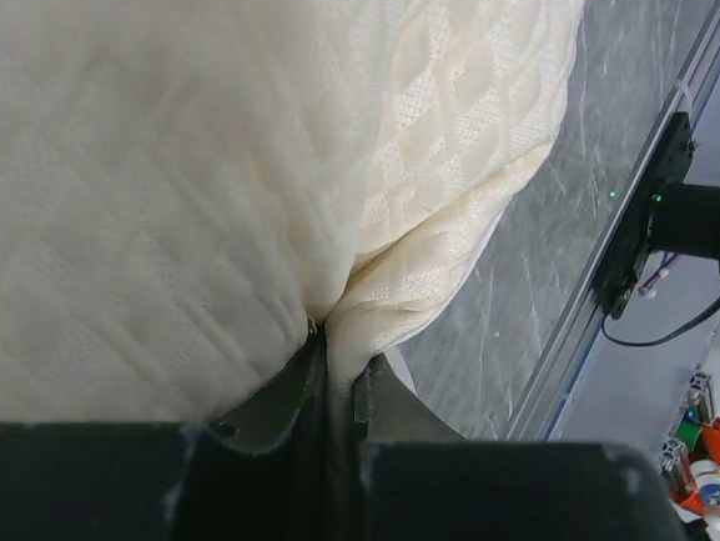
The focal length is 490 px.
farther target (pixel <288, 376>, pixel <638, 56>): Pixel <638, 56>.
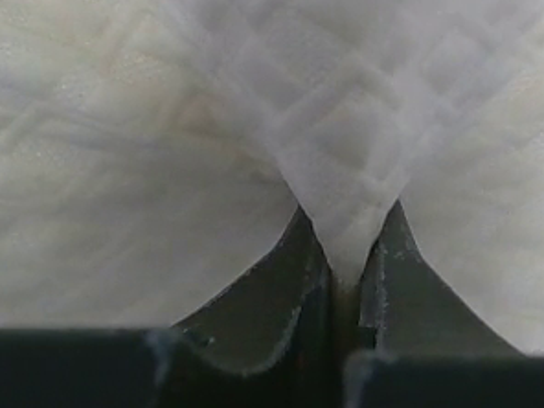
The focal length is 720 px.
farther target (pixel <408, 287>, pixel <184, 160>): Pixel <184, 160>.
